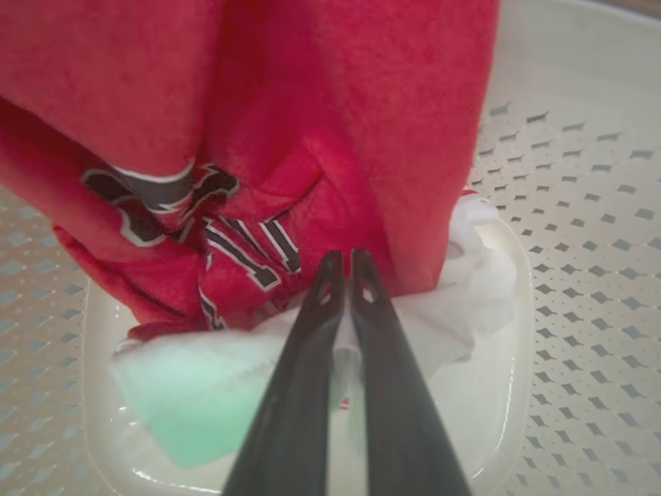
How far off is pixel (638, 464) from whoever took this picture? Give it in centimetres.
Approximately 12.9 centimetres.
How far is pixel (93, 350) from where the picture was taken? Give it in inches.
Maybe 7.9 inches.
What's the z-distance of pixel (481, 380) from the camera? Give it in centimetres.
I'd say 22.2 centimetres.
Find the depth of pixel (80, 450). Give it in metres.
Maybe 0.186 metres.
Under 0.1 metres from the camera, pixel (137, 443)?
no
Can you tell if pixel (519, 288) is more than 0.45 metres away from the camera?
no
